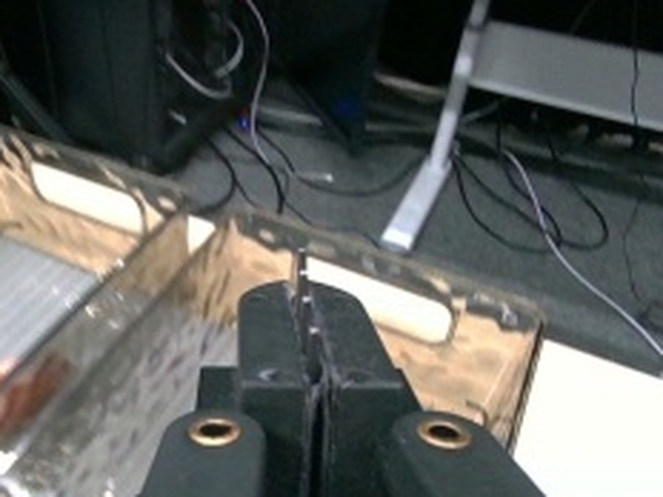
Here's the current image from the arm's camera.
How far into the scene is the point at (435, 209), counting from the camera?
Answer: Its depth is about 155 centimetres.
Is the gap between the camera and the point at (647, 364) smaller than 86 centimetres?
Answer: No
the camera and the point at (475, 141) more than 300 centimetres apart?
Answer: No
